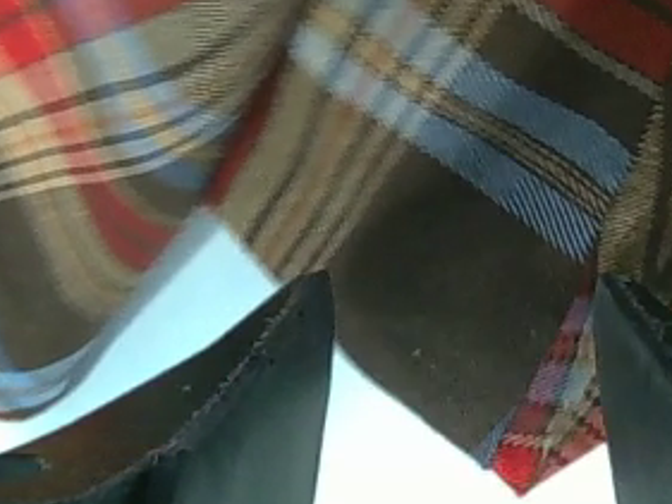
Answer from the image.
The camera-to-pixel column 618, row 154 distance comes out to 0.127 m.
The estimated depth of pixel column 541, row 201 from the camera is 0.137 m.
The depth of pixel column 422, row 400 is 0.170 m.
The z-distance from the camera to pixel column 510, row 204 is 0.141 m.
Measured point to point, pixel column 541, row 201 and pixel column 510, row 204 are 0.005 m apart.
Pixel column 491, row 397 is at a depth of 0.160 m.
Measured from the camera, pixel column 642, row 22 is 0.117 m away.
